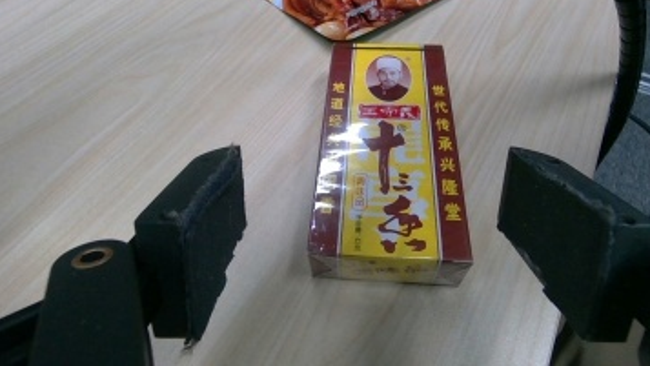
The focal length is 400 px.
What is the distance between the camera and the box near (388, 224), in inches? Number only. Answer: 5.7
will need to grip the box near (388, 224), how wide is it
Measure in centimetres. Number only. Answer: 5.7
